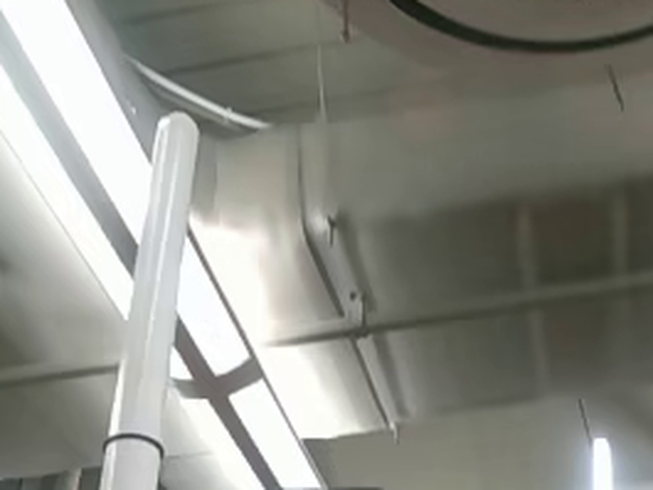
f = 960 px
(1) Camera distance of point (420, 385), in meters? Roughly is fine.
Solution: 2.7
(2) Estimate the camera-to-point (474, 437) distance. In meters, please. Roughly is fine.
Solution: 3.5
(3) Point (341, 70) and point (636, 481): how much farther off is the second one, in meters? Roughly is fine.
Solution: 1.2
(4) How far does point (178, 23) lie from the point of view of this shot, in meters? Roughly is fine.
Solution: 2.4
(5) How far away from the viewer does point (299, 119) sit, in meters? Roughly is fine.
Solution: 2.6
